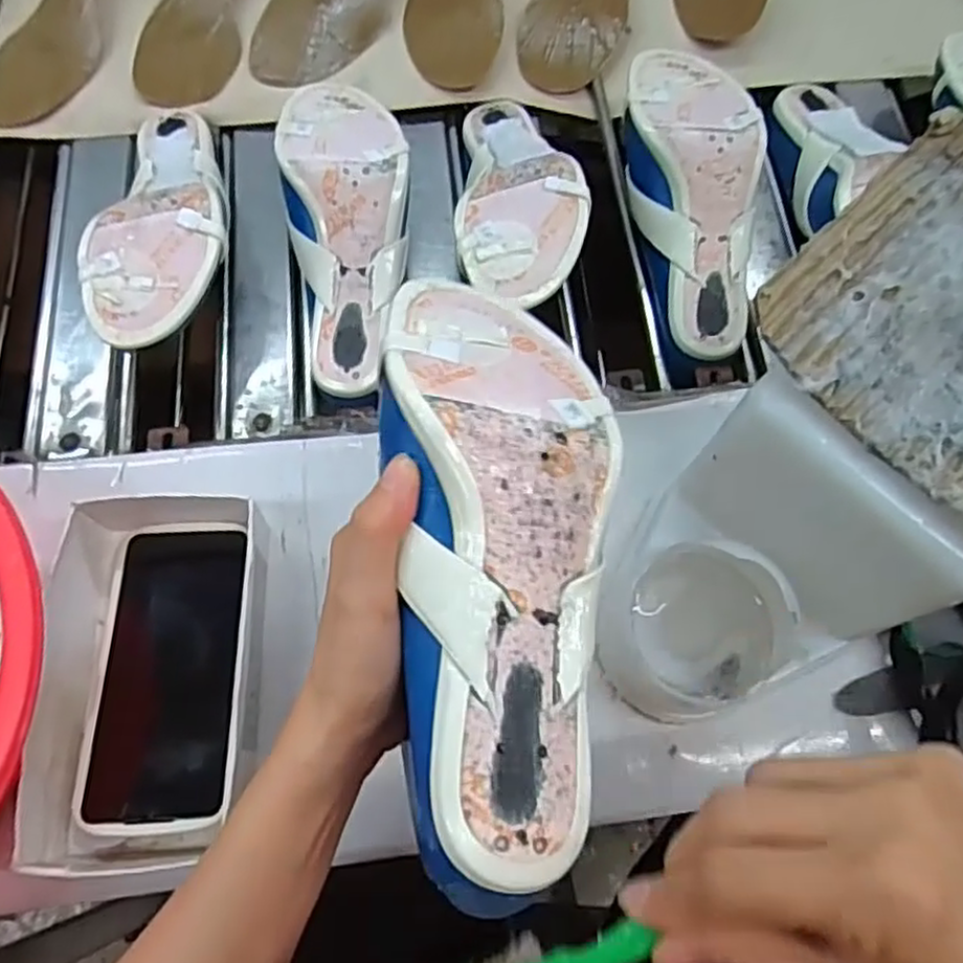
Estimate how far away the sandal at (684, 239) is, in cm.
56.3
